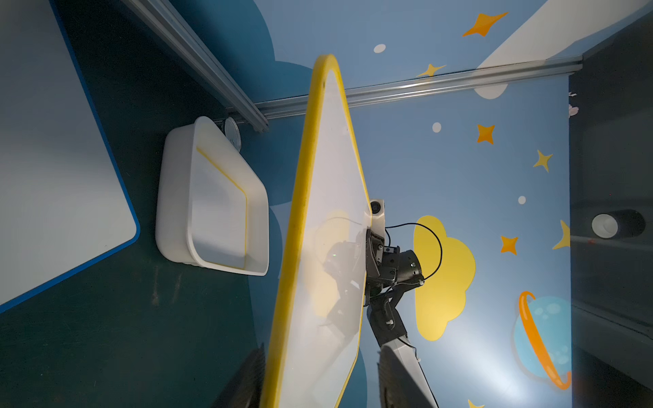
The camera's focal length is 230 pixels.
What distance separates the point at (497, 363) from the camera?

Around 0.657 metres.

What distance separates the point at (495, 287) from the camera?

Around 0.649 metres.

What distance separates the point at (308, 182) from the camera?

Around 0.083 metres.

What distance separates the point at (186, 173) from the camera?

Around 0.327 metres.

